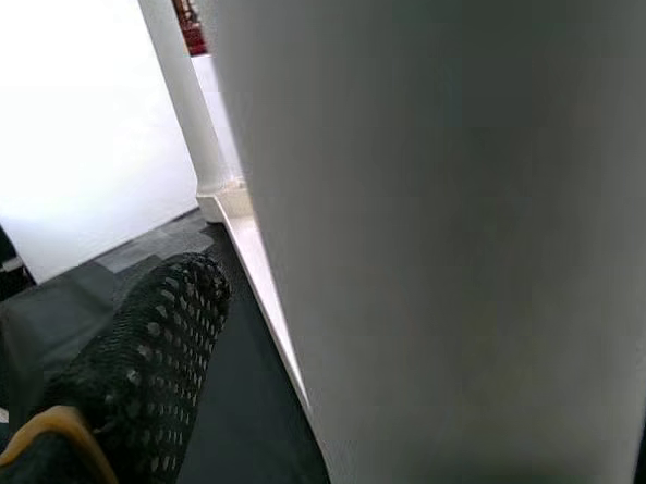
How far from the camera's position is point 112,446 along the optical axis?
55 mm

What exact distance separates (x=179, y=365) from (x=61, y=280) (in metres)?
0.492

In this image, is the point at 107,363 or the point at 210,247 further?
the point at 210,247

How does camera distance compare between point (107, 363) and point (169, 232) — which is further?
point (169, 232)

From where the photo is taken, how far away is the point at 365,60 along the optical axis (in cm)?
3.9

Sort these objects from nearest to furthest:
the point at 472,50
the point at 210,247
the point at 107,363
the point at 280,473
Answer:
the point at 472,50, the point at 107,363, the point at 280,473, the point at 210,247

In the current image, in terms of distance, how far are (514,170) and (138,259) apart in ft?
1.626

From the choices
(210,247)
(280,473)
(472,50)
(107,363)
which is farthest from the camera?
(210,247)

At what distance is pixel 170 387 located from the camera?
2.55 inches

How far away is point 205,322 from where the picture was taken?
0.083 metres

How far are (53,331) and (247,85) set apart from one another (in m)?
0.429

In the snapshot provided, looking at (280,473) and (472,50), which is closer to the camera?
(472,50)

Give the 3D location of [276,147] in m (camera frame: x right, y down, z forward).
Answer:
(-0.005, -0.010, 0.048)

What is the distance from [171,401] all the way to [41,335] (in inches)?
15.91

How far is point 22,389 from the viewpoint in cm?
34.4

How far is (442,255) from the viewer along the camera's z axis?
1.81 inches

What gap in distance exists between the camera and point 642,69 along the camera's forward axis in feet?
0.128

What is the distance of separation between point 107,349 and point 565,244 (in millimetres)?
59

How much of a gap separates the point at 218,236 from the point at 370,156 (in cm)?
44.5

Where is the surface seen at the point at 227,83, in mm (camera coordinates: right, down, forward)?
(-11, -18, 51)

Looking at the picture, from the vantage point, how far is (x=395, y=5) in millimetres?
36

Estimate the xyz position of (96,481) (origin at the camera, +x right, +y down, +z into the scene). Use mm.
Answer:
(-28, 29, 53)

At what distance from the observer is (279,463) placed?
0.684 feet
